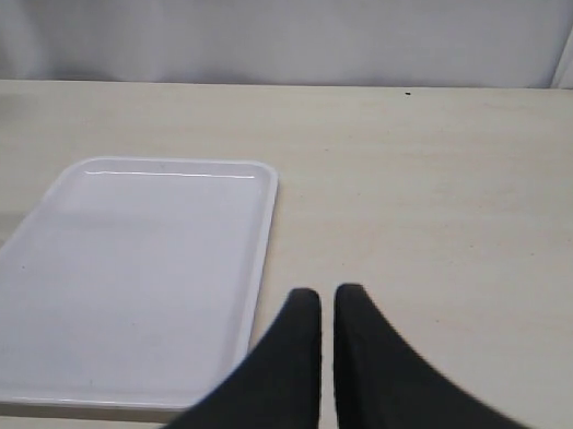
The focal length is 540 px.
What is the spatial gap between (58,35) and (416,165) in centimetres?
47.0

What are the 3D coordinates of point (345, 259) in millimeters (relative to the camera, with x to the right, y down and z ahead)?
(43, 33, 395)

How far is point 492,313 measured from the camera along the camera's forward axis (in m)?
0.350

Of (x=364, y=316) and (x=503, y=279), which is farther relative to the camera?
(x=503, y=279)

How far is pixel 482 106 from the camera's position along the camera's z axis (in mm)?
611

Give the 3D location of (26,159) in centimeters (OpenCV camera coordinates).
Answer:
(-24.4, -5.2, 52.1)

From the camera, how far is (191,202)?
1.507 ft

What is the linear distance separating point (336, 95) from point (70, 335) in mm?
416

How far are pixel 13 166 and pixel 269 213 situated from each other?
0.835 ft

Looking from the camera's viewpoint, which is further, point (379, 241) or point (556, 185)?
point (556, 185)

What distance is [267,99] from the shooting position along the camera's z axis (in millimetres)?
631

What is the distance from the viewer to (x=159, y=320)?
0.354m

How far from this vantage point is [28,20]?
2.185 ft

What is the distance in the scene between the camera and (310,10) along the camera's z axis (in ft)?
2.045

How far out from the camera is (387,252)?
1.311 ft

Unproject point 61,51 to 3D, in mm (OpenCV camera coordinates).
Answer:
(-281, -205, 686)

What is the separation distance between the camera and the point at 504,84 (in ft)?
2.144

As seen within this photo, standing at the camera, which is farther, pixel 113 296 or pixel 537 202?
pixel 537 202

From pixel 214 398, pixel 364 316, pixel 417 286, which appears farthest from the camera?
pixel 417 286

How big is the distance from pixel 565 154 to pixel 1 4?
65.8 centimetres

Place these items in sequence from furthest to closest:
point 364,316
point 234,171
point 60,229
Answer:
1. point 234,171
2. point 60,229
3. point 364,316

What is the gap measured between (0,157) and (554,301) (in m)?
0.493

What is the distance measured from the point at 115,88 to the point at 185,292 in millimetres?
376
